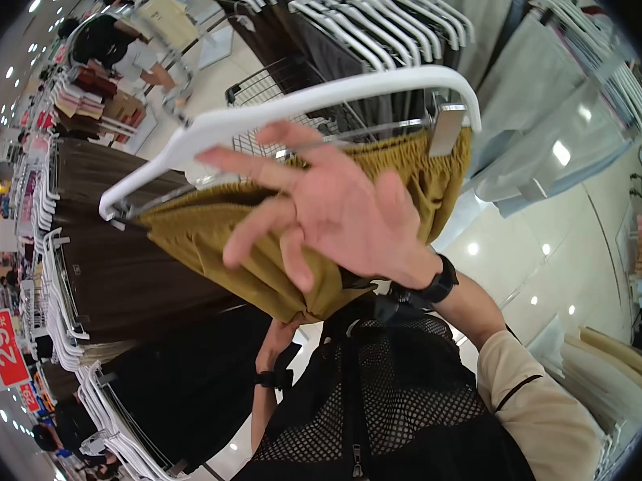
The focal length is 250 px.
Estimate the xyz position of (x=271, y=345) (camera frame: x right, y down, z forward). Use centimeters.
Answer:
(-10.6, 22.4, 48.7)

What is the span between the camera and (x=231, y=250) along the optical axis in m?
0.120

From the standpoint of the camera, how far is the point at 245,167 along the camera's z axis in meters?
0.150

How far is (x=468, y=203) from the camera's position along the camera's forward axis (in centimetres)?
124.8

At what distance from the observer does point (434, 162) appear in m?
0.182

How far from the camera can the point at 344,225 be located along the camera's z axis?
0.617 feet

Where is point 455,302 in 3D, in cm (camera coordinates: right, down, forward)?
(16.2, 7.3, 25.9)

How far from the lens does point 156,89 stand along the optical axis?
201.0 cm

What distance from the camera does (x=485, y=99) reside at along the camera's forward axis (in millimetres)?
523

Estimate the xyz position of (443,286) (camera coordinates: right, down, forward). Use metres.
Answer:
(0.130, 0.048, 0.236)

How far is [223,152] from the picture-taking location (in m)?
0.141

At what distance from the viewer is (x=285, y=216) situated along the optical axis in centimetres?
16.3
